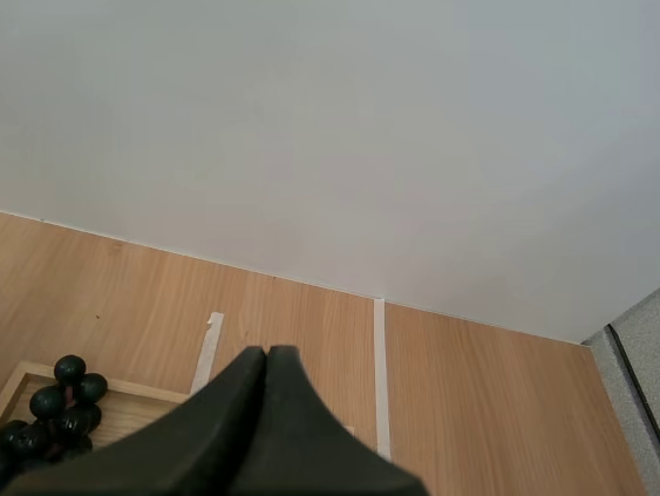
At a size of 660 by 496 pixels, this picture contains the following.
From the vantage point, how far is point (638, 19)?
27.3 centimetres

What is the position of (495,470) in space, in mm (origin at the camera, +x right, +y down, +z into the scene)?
(147, 199, 408)

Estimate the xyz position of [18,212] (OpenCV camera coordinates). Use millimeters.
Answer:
(-301, -34, 429)

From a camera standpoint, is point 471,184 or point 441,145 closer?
point 441,145

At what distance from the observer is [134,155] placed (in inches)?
14.52

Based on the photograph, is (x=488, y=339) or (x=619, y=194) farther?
(x=488, y=339)

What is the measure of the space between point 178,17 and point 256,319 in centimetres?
26.6

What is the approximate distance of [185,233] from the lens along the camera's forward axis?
1.435ft

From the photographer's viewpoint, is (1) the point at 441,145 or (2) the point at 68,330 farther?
(2) the point at 68,330

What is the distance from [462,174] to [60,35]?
0.307 meters

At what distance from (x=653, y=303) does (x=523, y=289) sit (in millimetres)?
136

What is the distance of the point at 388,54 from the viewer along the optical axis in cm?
29.5

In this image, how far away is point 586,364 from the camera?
526 mm

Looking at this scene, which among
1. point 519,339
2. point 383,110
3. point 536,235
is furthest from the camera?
point 519,339

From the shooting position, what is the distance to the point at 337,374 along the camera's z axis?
0.425 m

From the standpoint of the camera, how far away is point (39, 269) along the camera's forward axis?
1.321 ft

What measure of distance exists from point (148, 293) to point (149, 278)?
1.7 cm

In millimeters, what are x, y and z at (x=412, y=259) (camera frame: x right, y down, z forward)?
(80, 11, 447)

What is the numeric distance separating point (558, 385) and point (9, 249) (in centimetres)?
56.6

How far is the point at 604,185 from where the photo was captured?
36.7 centimetres

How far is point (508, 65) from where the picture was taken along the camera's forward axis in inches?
11.68

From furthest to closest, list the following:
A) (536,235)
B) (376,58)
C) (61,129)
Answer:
(536,235) > (61,129) > (376,58)

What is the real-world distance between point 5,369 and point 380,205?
0.325m
